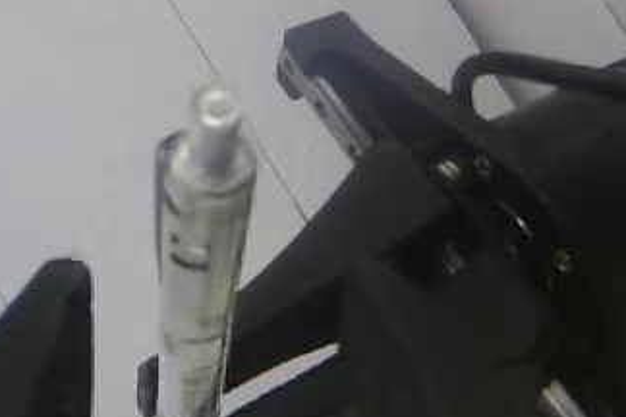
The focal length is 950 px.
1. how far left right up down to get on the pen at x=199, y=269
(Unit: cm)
left by 0.2; up by 0.6
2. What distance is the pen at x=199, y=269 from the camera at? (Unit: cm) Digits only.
12.2
